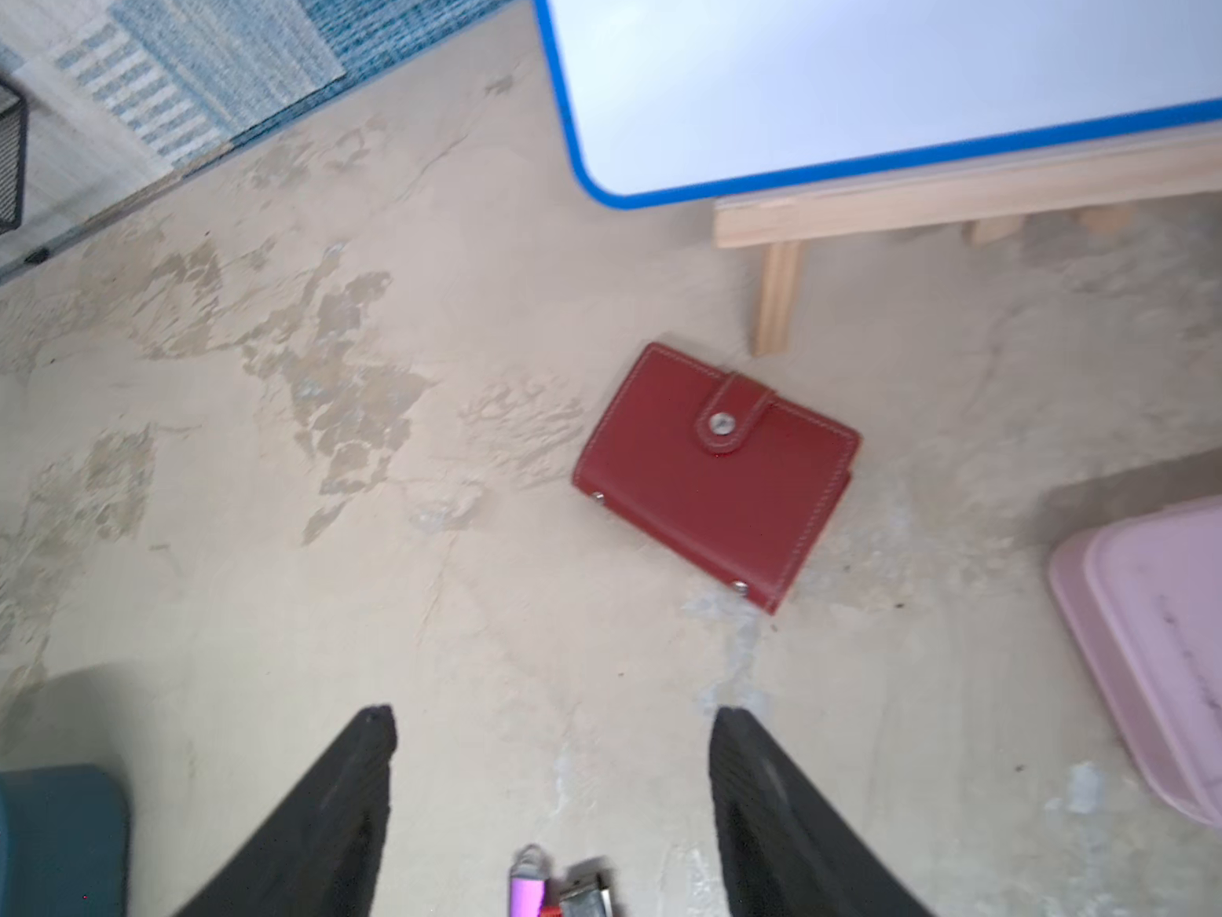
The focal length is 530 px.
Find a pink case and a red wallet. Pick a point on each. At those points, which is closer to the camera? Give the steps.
Pink case: pixel (1169, 663), depth ≈ 16.3 cm
Red wallet: pixel (709, 460), depth ≈ 23.9 cm
Compare the depths: 16.3 < 23.9
Closer: pink case
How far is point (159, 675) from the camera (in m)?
0.335
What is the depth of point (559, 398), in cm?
29.4
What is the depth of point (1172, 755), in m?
0.161
